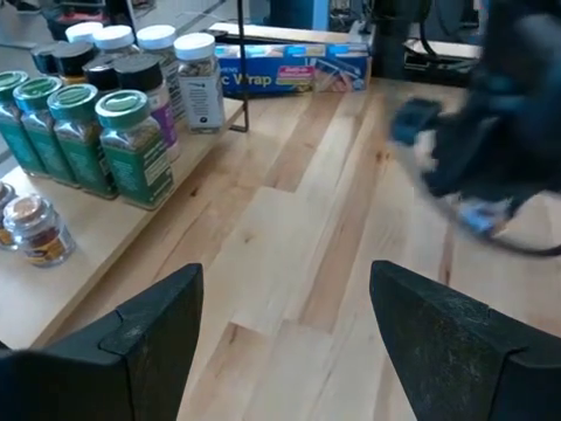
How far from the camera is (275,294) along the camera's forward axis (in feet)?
1.155

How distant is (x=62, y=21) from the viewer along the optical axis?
218.4 centimetres

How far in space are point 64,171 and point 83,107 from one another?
0.095 metres

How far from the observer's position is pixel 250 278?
365mm

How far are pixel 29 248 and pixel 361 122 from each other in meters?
0.450

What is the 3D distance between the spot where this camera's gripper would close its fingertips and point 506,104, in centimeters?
19.8

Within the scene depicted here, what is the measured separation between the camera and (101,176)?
35.7 cm

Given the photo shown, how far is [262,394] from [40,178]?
0.335 m

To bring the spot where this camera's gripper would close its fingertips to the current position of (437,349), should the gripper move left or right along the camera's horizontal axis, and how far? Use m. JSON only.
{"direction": "right", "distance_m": 0.030}

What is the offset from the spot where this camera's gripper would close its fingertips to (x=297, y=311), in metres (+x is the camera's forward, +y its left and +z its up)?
(0.229, -0.014, -0.070)

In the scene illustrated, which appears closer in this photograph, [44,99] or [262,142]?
[44,99]

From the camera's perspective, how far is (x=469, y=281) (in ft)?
1.194

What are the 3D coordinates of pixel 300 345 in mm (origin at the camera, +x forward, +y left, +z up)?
(316, -16, -112)

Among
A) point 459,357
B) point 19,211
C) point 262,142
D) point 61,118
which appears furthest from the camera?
point 262,142

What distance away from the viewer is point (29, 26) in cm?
320.5

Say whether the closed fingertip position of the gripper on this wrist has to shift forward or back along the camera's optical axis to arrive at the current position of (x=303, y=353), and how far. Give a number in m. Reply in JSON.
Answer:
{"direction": "forward", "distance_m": 0.202}

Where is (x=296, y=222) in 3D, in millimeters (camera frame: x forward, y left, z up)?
(418, -16, -14)

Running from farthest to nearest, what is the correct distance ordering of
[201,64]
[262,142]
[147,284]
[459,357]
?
[262,142] > [201,64] > [147,284] > [459,357]

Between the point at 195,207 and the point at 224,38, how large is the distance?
1.480ft

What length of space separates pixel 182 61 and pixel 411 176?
298 millimetres

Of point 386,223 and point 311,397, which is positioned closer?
point 311,397

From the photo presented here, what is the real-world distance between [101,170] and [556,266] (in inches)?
17.48

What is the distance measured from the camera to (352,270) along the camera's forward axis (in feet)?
1.223

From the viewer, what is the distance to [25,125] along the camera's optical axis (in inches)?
13.66

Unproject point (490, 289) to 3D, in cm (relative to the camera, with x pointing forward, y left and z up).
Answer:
(35.8, -18.9, -7.2)

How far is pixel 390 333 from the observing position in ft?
0.313

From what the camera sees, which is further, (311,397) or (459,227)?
(459,227)
